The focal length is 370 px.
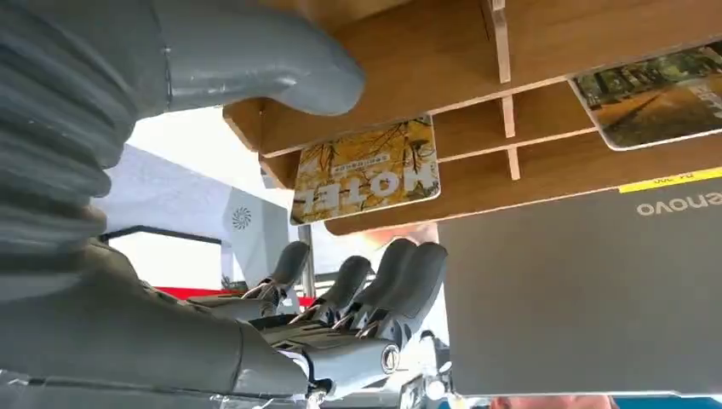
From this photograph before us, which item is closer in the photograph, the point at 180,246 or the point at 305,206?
the point at 305,206

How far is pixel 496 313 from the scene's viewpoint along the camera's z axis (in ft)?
0.887

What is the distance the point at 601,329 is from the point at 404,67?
213 mm

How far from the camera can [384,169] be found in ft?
0.427

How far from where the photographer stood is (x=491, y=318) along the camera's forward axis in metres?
0.270

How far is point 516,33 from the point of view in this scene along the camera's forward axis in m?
0.131

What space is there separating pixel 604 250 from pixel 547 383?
102mm

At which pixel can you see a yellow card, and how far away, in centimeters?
(368,169), 13.3 centimeters

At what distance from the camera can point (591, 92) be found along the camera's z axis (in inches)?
4.53

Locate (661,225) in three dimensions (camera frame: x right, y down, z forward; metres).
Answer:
(0.208, 0.013, 0.253)

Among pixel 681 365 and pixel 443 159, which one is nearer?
pixel 443 159

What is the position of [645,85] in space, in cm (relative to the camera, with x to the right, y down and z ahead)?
(8.5, -3.7, 11.0)

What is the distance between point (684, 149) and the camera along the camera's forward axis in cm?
14.6

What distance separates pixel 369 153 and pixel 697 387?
0.762 ft

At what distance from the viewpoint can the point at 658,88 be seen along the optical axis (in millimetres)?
107

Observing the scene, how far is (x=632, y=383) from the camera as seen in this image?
21.7cm

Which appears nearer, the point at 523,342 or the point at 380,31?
the point at 380,31

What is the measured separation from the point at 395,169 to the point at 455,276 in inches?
7.77
